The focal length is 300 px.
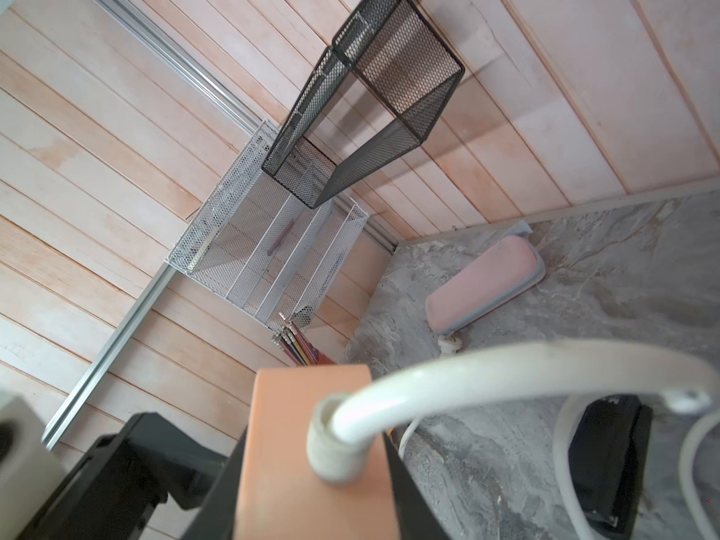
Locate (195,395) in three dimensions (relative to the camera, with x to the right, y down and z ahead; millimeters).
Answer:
(-366, 260, 626)

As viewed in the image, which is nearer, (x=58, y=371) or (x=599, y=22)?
(x=599, y=22)

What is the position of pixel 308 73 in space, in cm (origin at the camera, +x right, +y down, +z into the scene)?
(-9.4, -32.6, 52.3)

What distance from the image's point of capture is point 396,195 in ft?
2.266

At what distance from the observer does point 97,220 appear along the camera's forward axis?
54.4cm

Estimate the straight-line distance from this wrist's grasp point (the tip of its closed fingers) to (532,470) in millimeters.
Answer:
330

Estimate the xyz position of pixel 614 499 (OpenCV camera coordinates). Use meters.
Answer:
(0.189, 0.161, 0.262)

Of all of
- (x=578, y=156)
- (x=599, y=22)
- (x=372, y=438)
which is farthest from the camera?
(x=578, y=156)

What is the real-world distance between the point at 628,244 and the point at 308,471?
459mm

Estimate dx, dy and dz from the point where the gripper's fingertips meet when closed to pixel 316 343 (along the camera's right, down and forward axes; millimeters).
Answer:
(-103, 124, 663)

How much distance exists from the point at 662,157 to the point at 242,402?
78.9 centimetres

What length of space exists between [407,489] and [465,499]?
1.220 feet

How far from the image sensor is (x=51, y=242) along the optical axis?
1.661 ft

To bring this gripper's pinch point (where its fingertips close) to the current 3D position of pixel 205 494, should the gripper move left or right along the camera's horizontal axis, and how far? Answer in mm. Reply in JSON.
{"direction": "left", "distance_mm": 22}

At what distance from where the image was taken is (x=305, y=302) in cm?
64.7

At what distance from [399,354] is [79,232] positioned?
0.670 meters

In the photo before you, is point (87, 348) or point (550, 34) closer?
point (550, 34)

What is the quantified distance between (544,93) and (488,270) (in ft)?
0.702

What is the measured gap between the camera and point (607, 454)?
27.4 cm

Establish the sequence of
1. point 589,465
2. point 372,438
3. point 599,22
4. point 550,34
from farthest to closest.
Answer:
point 550,34
point 599,22
point 589,465
point 372,438

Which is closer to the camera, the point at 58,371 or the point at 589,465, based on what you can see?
the point at 589,465

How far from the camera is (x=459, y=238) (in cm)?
63.3

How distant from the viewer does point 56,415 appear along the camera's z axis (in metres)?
0.487

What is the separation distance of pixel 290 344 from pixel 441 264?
33.0cm

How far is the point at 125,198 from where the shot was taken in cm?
57.0

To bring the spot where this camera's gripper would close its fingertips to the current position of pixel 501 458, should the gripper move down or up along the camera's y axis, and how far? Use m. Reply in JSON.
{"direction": "down", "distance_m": 0.143}

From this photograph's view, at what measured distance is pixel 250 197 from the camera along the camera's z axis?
677mm
